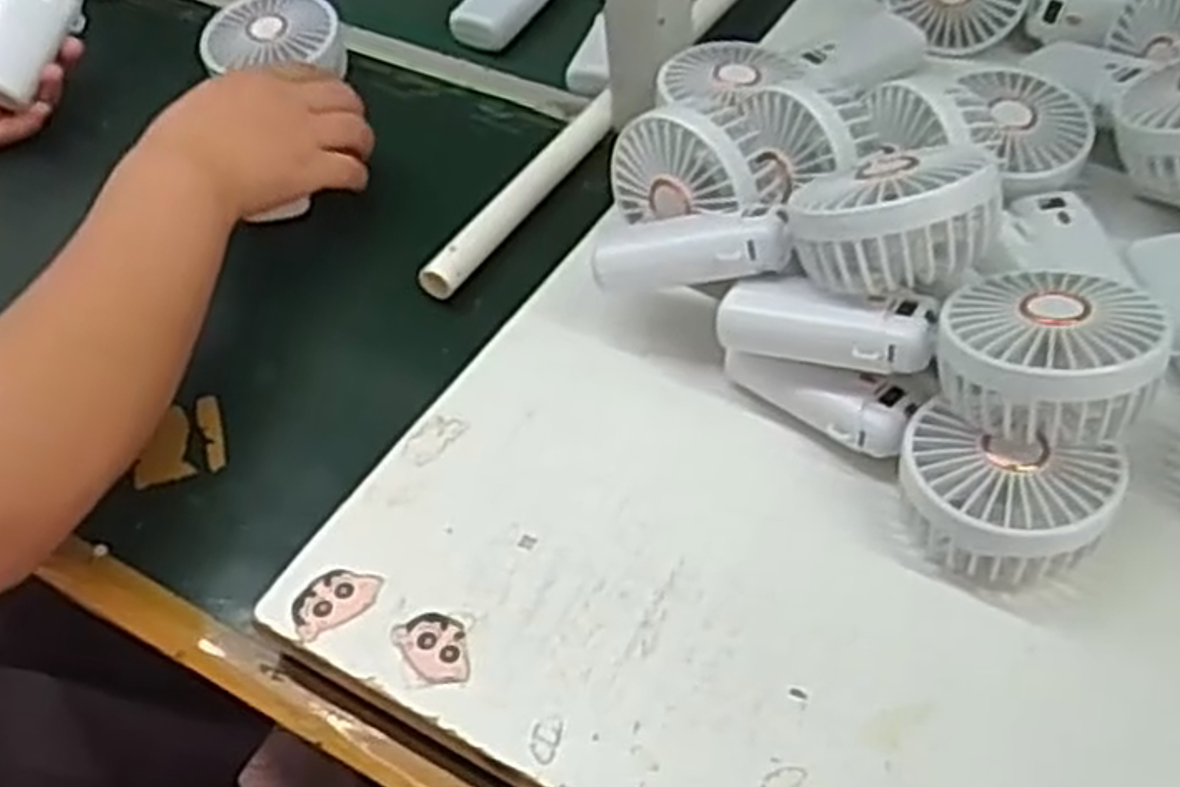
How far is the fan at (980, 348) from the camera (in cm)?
48.3
